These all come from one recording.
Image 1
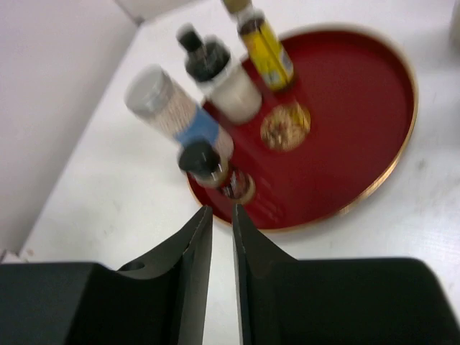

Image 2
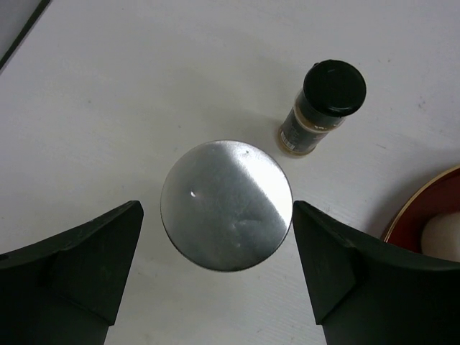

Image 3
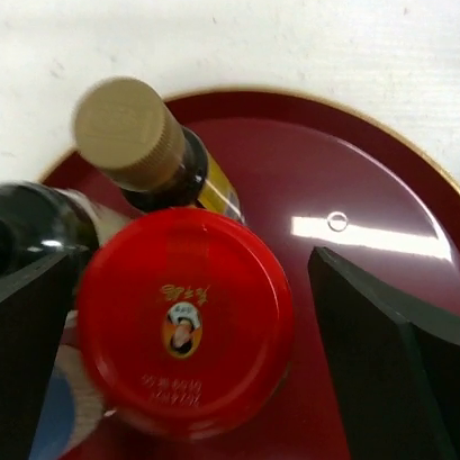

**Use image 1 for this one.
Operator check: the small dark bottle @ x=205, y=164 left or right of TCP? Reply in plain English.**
It's left for the small dark bottle @ x=205, y=164.

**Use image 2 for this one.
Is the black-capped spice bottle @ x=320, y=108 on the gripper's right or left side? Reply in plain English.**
Easy: right.

